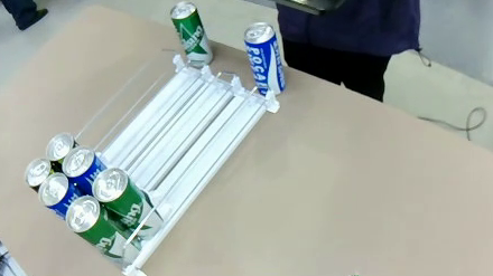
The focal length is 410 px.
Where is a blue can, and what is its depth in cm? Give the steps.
Pixel: (260, 37)
Edge pixels: (249, 62), (280, 54)
Apparent span = √((280 - 249)² + (62 - 54)²) = 32 px
Actual span ≈ 5.2 cm
Depth = focal length × actual span / apparent span = 410 × 5.2 / 32 = 66.6 cm
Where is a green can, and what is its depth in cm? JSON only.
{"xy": [185, 16], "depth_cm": 70.0}
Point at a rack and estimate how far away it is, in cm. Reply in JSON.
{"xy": [173, 138], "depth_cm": 70.9}
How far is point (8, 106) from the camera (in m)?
0.892
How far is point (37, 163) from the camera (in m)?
0.582
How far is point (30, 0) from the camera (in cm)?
257.6
